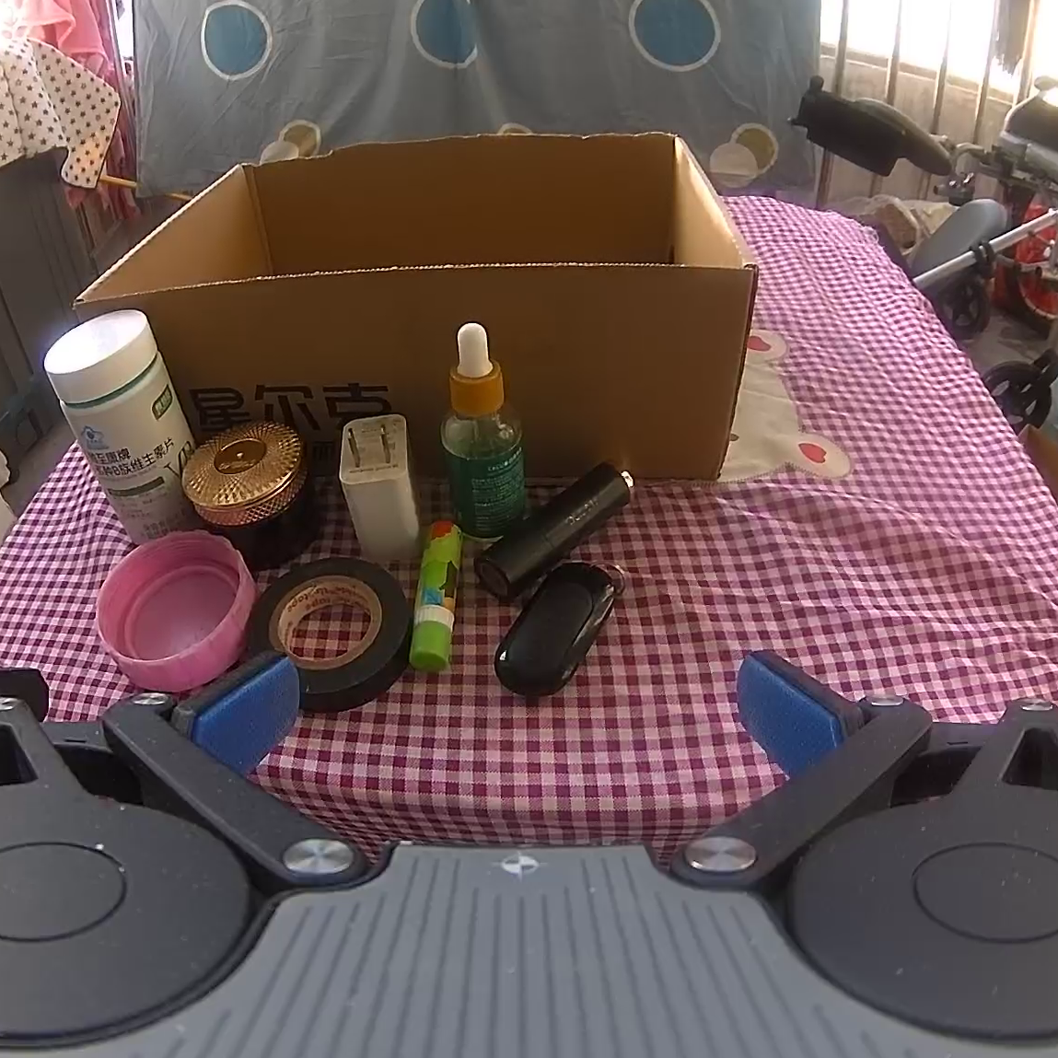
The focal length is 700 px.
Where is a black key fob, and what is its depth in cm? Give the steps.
Pixel: (554, 640)
Edge pixels: (525, 605), (589, 649)
Span in pixels = √((589 − 525)² + (649 − 605)²) = 78 px
Actual span ≈ 2.9 cm
Distance from the camera = focal length × actual span / span in pixels = 700 × 2.9 / 78 = 26.0 cm
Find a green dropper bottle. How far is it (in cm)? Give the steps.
Pixel: (482, 447)
Edge pixels: (441, 437), (516, 423)
Span in pixels = √((516 − 441)² + (437 − 423)²) = 76 px
Actual span ≈ 3.0 cm
Distance from the camera = focal length × actual span / span in pixels = 700 × 3.0 / 76 = 27.6 cm
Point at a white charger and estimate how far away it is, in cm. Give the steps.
Pixel: (379, 483)
Edge pixels: (344, 494), (412, 485)
Span in pixels = √((412 − 344)² + (494 − 485)²) = 69 px
Actual span ≈ 2.7 cm
Distance from the camera = focal length × actual span / span in pixels = 700 × 2.7 / 69 = 27.4 cm
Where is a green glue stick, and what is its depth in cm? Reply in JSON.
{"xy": [436, 596], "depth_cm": 26.1}
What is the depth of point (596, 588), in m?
0.263
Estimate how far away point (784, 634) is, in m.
0.255
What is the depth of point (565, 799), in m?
0.213
